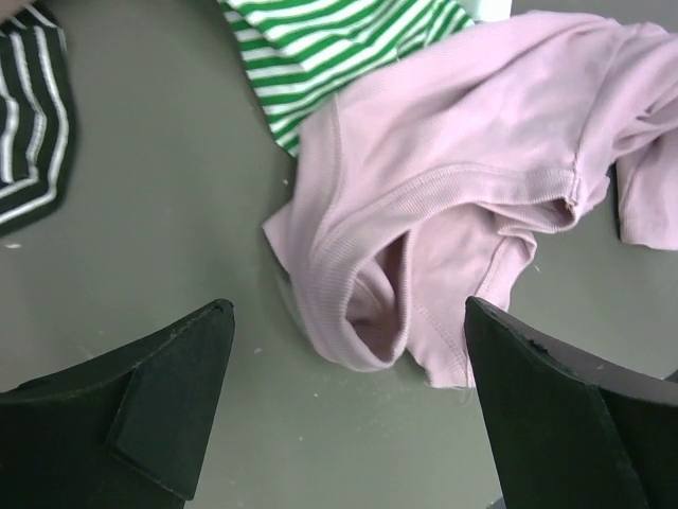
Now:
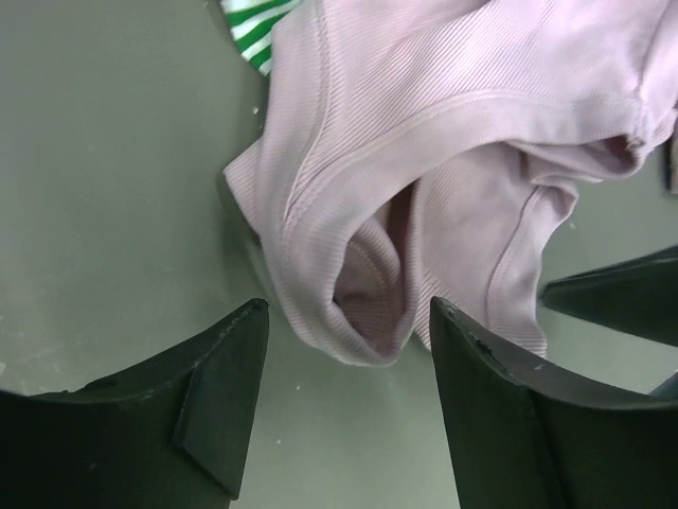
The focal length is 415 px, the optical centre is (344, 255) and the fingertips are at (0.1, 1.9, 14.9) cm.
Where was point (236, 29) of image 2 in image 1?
[273, 124]
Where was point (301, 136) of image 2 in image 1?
[321, 200]
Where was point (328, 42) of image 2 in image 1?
[340, 135]
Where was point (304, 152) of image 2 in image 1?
[323, 211]
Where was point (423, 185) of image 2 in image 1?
[412, 235]
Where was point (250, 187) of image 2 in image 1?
[282, 237]
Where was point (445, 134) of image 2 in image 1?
[428, 197]
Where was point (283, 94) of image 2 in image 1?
[307, 171]
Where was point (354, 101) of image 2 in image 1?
[360, 174]
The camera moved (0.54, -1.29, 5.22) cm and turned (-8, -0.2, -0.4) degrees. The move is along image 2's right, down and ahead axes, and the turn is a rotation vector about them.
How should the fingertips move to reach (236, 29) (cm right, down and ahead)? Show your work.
Match in image 1: (273, 124)
Lens distortion: small
With the camera's turn undone = (273, 124) rotated by (8, 0.2, 0.4) degrees = (272, 56)
Shift in x = 272 - 236 = 36 px
Pixels from centre = 272 - 344 = -72 px
Depth = (focal length * move right - pixels from centre * move ahead) / shift = (415 * 0.54 - (-72) * 5.22) / 36 = (224.1 - (-375.84)) / 36 = 599.94 / 36 = 16.7 cm
Right of the camera = (x - centre x) * depth / focal length = (236 - 344) * 16.7 / 415 = -4.3 cm
Down from the camera = (y - centre y) * depth / focal length = (29 - 255) * 16.7 / 415 = -9.1 cm
Offset = (right, down, depth) - fingertips = (-4.3, -9.1, 16.7) - (0.1, 1.9, 14.9) = (-4.4, -11.0, 1.8) cm
If I closed now, would that point be between the fingertips? no
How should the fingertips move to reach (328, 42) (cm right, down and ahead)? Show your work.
Match in image 1: (340, 135)
Lens distortion: small
With the camera's turn undone = (340, 135) rotated by (8, 0.2, 0.4) degrees = (342, 69)
Shift in y = 69 - 42 = 27 px
Pixels from centre = 69 - 255 = -186 px
Depth = (focal length * move down - pixels from centre * move ahead) / shift = (415 * (-1.29) - (-186) * 5.22) / 27 = (-535.35 - (-970.92)) / 27 = 435.57 / 27 = 16.1 cm
Right of the camera = (x - centre x) * depth / focal length = (328 - 344) * 16.1 / 415 = -0.6 cm
Down from the camera = (y - centre y) * depth / focal length = (42 - 255) * 16.1 / 415 = -8.3 cm
Offset = (right, down, depth) - fingertips = (-0.6, -8.3, 16.1) - (0.1, 1.9, 14.9) = (-0.7, -10.2, 1.2) cm
If I closed now, would that point be between the fingertips? no
